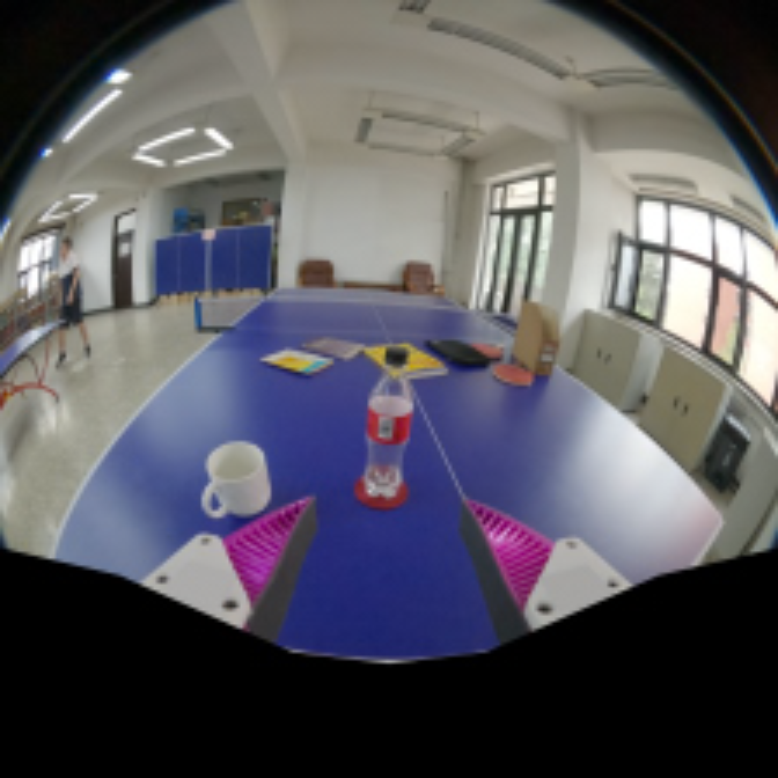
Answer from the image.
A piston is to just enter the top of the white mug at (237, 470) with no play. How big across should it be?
8.4 cm
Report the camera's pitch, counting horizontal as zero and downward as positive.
26°
